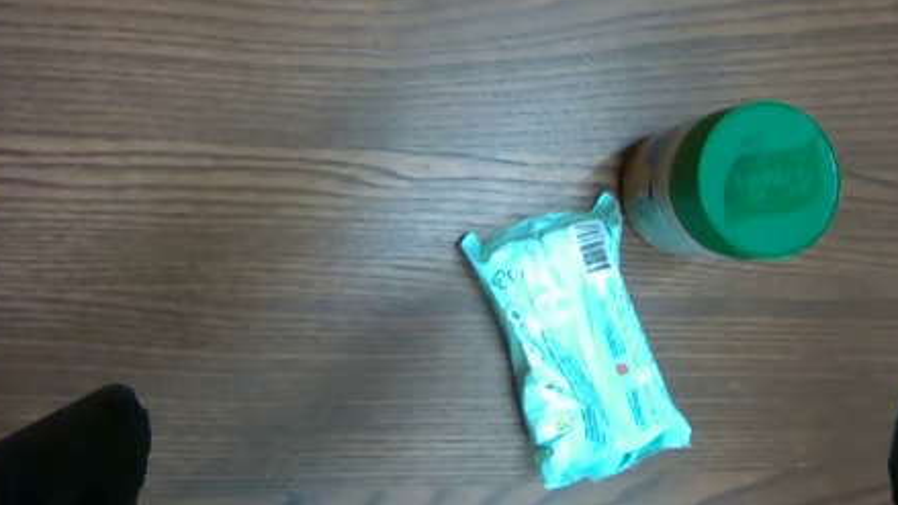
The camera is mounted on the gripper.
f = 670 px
width of the green-lidded jar at x=733, y=176? Use centimeters.
=> 5.9 cm
Along whichever side is longest, how long is the green-lidded jar at x=733, y=176? Use centimeters.
=> 9.6 cm
Please compare the teal packet at x=602, y=414 and the green-lidded jar at x=733, y=176 and say which is nearer to the camera.
=> The green-lidded jar
Q: distance between the teal packet at x=602, y=414 and the barcode at x=592, y=248? Use centimeters.
=> 7.7 cm
